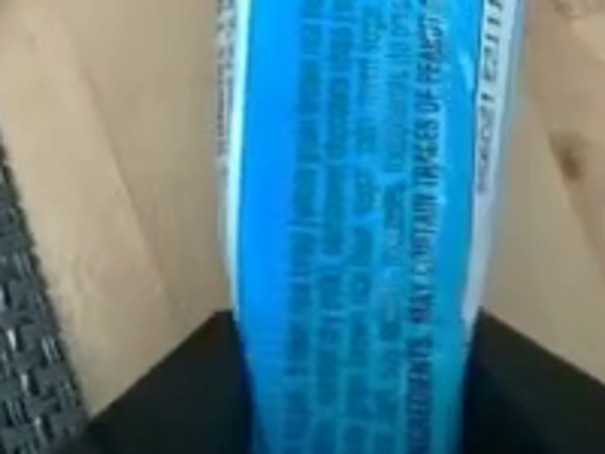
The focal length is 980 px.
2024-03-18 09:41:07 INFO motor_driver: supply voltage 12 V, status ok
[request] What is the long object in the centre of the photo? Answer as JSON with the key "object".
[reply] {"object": "food wrapper with printed text"}
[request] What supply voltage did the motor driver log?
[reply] The motor driver logged a supply voltage of 12 V.
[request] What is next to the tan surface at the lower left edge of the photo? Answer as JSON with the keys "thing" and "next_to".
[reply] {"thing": "woven material", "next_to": "tan surface"}
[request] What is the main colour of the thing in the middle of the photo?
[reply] Bright blue
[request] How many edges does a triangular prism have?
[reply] Nine edges
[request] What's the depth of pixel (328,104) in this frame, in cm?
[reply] 9.1
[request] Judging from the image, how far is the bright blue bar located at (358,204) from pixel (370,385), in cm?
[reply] 1.6
